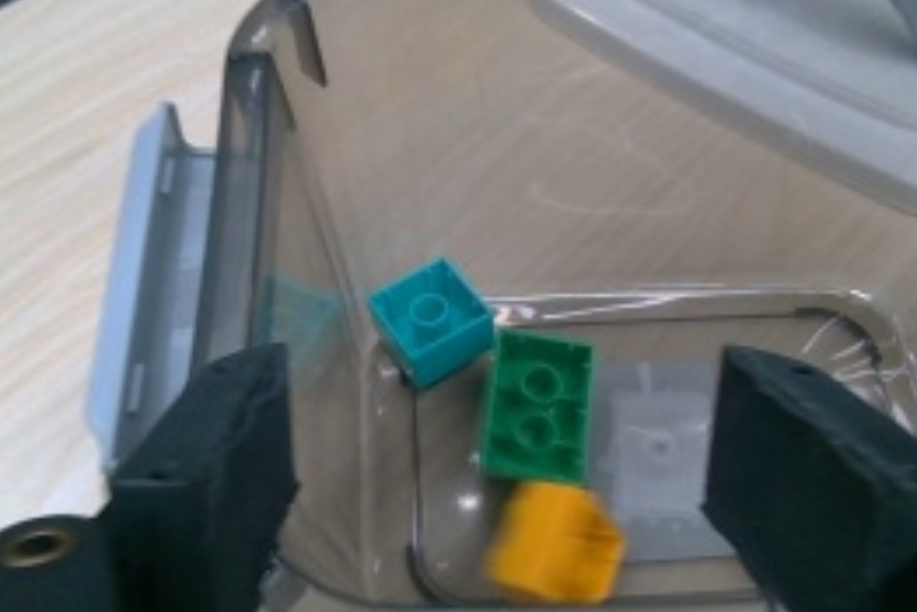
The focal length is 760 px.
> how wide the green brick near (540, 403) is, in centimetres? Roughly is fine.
3 cm.
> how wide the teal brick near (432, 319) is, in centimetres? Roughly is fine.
4 cm.
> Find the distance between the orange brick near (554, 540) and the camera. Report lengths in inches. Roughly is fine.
9 in.
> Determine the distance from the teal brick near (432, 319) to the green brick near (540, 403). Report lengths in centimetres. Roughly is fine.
5 cm.
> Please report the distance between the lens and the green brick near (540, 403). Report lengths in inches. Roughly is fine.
9 in.
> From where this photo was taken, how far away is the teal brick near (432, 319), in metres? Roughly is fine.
0.26 m.
